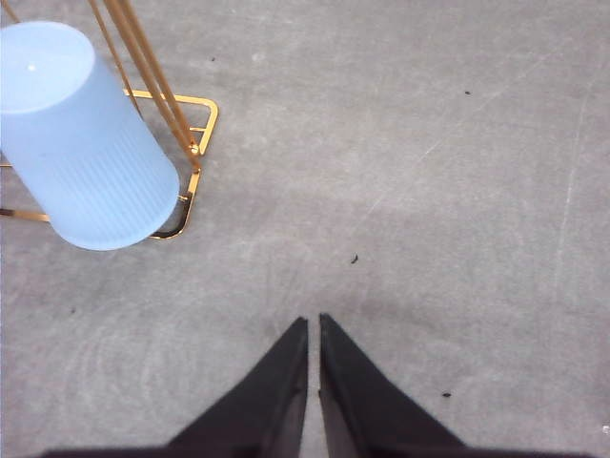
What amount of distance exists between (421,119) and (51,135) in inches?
10.55

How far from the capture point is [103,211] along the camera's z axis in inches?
9.12

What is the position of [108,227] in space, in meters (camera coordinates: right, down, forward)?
(-0.114, 0.000, 0.241)

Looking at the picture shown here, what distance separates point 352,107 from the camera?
36.4 cm

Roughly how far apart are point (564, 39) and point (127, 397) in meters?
0.459

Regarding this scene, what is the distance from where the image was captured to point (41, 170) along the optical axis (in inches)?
8.03

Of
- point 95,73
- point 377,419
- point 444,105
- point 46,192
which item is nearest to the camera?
point 377,419

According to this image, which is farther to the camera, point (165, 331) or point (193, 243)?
point (193, 243)

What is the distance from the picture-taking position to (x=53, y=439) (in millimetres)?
258

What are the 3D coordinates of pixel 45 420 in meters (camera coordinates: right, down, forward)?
(-0.163, 0.117, 0.263)

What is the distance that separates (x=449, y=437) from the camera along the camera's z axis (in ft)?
0.227

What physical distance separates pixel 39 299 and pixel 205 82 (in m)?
0.214

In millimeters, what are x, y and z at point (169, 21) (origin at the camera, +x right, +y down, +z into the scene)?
(-136, -195, 411)

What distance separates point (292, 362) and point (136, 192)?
7.05 inches

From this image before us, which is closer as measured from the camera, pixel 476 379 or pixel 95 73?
pixel 95 73

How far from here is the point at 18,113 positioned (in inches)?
7.14

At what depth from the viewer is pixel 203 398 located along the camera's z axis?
0.876 feet

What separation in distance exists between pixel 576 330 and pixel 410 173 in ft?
0.507

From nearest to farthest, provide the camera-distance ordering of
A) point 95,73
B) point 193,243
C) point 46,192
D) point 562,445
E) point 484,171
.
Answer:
point 95,73, point 46,192, point 562,445, point 193,243, point 484,171

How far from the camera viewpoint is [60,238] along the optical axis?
1.033ft

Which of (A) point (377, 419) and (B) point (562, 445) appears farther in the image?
(B) point (562, 445)

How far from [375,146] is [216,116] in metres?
0.133

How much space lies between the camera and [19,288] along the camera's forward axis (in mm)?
299
